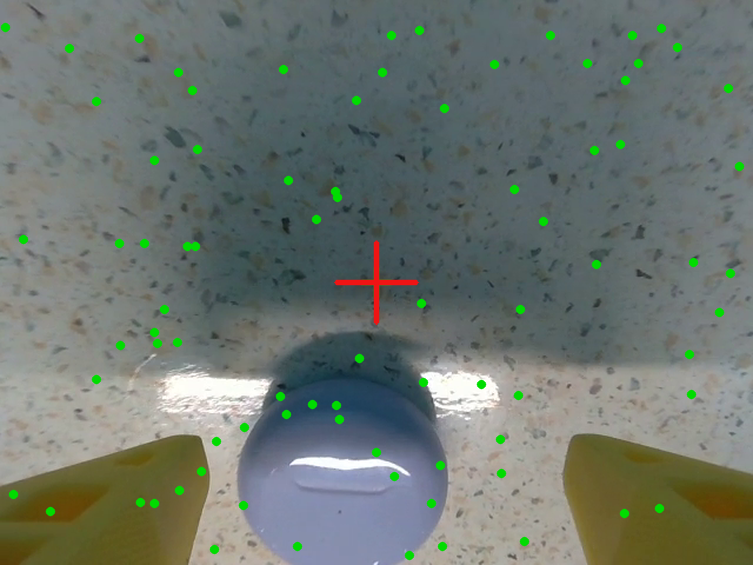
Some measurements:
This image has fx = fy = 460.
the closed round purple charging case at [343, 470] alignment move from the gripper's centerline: left: 0.4 in, down: 0.3 in
